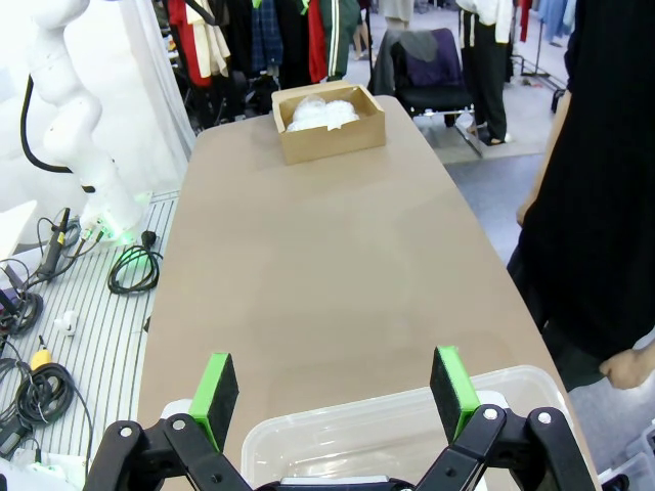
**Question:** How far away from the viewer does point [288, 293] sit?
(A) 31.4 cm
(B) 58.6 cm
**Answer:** (B) 58.6 cm

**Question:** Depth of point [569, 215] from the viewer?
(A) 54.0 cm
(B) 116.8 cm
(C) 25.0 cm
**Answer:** (A) 54.0 cm

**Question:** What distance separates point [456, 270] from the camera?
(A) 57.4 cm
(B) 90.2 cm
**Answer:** (A) 57.4 cm

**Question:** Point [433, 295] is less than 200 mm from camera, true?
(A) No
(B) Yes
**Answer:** (A) No

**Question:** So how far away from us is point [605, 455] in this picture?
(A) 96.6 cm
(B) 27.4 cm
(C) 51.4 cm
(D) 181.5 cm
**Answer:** (A) 96.6 cm

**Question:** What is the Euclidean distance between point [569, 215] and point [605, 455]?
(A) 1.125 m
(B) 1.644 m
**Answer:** (A) 1.125 m

